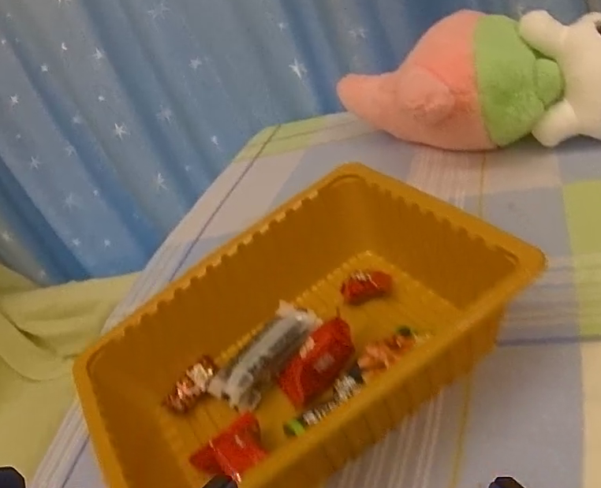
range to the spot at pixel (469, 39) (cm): 49.1
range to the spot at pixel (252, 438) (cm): 34.3
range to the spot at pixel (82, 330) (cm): 109.9
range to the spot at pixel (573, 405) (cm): 29.4
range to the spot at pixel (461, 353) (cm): 32.7
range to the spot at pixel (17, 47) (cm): 97.4
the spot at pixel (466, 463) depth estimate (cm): 29.6
